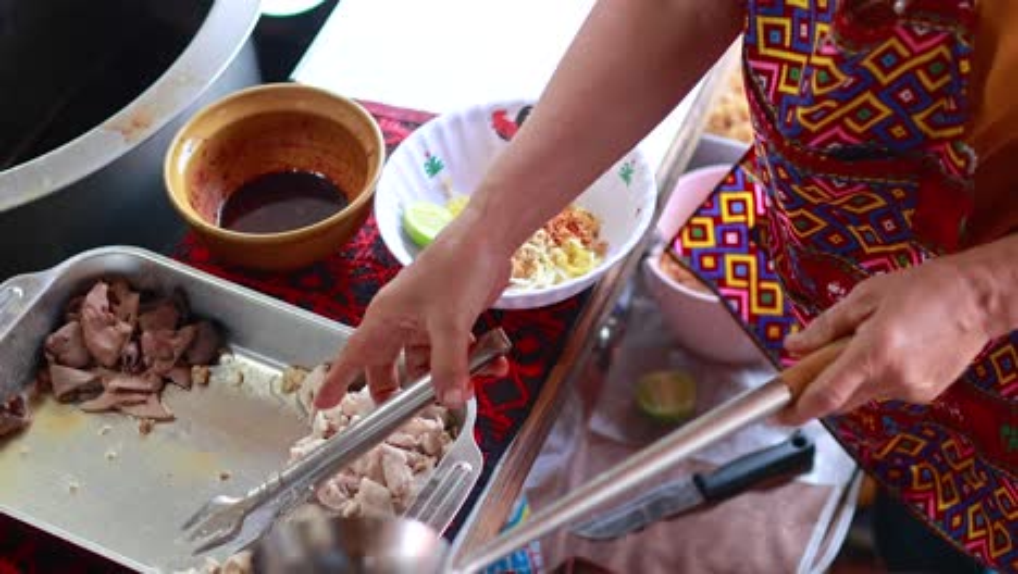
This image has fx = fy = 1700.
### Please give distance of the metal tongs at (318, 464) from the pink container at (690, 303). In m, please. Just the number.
0.5

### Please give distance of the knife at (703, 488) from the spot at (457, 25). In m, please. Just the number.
0.4

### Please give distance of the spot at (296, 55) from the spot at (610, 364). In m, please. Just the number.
0.4

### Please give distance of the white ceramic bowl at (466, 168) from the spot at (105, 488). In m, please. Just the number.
0.3

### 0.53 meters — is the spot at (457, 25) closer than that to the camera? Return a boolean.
false

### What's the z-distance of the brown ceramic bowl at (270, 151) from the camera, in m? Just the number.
1.1

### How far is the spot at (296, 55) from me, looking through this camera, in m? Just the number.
1.3

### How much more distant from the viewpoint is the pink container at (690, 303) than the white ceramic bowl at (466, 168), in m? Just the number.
0.3

